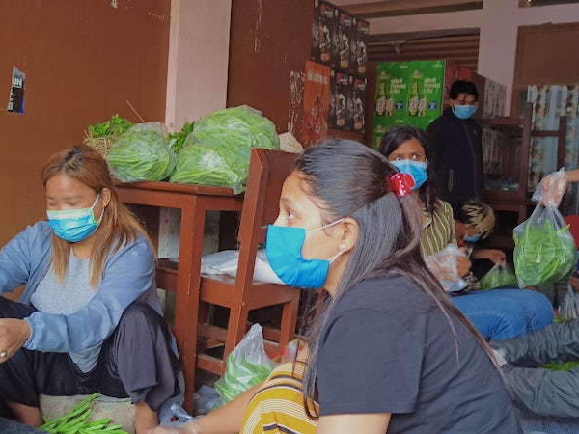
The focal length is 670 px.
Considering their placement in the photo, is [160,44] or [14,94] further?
[160,44]

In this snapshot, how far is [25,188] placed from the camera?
2.92 m

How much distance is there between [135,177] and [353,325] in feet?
6.02

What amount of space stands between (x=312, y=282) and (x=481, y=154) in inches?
151

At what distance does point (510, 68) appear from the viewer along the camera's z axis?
624 centimetres

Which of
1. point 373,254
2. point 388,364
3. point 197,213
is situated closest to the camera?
point 388,364

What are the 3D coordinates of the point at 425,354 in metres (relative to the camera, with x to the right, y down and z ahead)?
(0.23, 0.23, 1.12)

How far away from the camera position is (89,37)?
3.11 meters

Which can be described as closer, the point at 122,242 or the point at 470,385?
the point at 470,385

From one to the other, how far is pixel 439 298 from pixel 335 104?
144 inches

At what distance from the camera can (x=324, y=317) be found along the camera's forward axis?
1.27 m

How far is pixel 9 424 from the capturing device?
209 cm

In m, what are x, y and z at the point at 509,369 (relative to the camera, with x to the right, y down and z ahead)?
(0.65, 0.45, 1.96)

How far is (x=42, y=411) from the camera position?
7.83 ft

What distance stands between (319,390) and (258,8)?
10.9ft

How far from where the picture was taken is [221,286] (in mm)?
2639

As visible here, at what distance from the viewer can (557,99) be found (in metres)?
6.07

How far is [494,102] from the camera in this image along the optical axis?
6068 mm

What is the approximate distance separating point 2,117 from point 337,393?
7.31 feet

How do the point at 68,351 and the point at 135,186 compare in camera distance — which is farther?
the point at 135,186

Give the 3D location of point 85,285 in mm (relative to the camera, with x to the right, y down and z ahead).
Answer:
(-707, 239, 2352)

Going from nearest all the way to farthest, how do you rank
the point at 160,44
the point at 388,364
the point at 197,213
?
the point at 388,364
the point at 197,213
the point at 160,44

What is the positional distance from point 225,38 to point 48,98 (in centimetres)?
117
